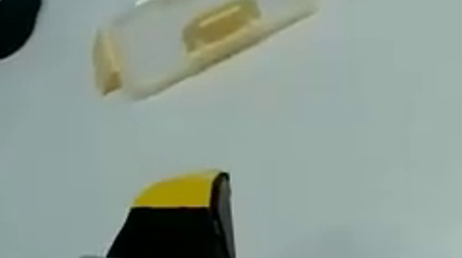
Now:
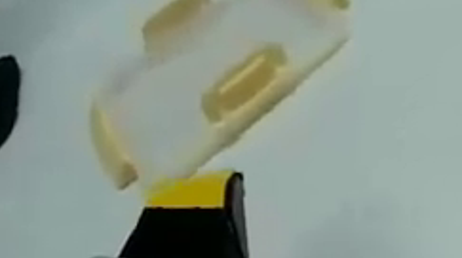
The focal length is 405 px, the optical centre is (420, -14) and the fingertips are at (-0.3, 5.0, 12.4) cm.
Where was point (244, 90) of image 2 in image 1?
[220, 28]
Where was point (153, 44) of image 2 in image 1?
out of view
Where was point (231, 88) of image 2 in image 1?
[208, 24]
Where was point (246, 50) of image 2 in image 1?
out of view
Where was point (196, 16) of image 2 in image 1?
out of view
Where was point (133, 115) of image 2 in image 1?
[129, 41]
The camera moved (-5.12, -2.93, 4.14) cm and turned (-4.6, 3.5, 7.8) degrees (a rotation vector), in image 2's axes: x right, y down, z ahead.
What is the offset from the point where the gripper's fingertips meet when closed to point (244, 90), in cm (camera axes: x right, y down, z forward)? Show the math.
Match in image 1: (220, 28)
Lens distortion: large, but it has little effect on this depth
Corrected for the turn = (220, 28) rotated by (4.6, -3.5, -7.8) degrees = (196, 25)
Shift in y = 25 - 90 = -65 px
Pixels from centre = 25 - (-14) = 39 px
Depth = (focal length * move down - pixels from centre * move ahead) / shift = (405 * (-2.93) - 39 * 4.14) / (-65) = (-1186.65 - 161.46) / (-65) = -1348.11 / (-65) = 20.7 cm
Right of the camera ≈ -10.0 cm
Down from the camera ≈ 5.9 cm
Offset = (right, down, depth) - fingertips = (-10.0, 5.9, 20.7) - (-0.3, 5.0, 12.4) = (-9.7, 0.9, 8.3) cm
Between the fingers? no
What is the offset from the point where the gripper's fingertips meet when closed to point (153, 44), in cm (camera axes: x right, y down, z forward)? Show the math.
Match in image 1: out of view, so can't triangulate
Estimated depth ≈ 23.8 cm
Right of the camera ≈ -18.9 cm
Down from the camera ≈ 4.1 cm
Offset = (right, down, depth) - fingertips = (-18.9, 4.1, 23.8) - (-0.3, 5.0, 12.4) = (-18.6, -0.9, 11.4) cm
Between the fingers? no
